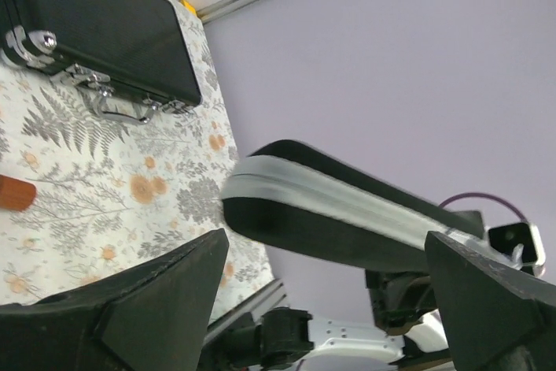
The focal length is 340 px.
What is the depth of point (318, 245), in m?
0.186
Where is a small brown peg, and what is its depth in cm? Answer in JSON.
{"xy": [14, 193], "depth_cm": 30.9}
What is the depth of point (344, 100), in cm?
84.9
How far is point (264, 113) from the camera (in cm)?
88.8
